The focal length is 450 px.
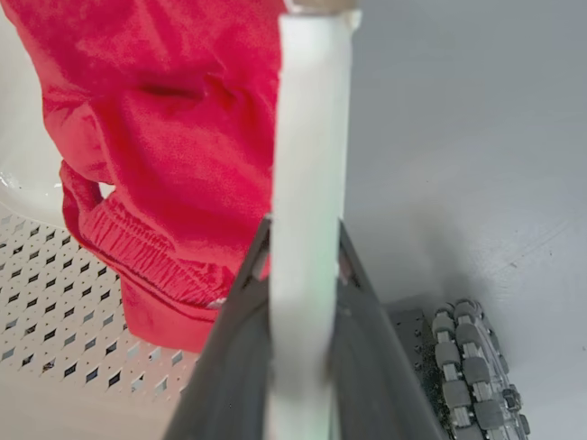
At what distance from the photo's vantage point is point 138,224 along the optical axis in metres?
0.202

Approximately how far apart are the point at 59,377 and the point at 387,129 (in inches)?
13.42

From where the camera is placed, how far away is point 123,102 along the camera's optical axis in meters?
0.195

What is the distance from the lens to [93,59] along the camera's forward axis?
0.194 metres

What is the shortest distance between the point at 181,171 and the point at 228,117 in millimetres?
32

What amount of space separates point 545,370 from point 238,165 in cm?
46.1

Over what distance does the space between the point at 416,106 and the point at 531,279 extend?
8.34 inches

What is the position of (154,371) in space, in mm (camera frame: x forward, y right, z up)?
(224, -70, -75)

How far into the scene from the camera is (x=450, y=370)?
35.3 centimetres

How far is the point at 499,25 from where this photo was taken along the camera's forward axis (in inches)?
15.07

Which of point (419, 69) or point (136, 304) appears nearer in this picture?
point (136, 304)

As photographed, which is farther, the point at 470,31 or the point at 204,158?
the point at 470,31

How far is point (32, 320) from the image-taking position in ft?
0.824

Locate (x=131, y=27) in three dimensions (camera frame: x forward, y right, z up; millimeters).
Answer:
(184, -70, 82)

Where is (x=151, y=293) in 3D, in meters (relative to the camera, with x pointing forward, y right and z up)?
(0.216, -0.069, -0.035)

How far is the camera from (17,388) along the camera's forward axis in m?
0.215

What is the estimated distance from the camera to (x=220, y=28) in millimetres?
172

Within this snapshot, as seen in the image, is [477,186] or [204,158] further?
[477,186]

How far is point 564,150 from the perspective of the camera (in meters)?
0.399

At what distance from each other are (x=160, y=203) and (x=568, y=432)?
1.780ft

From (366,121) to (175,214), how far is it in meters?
0.288
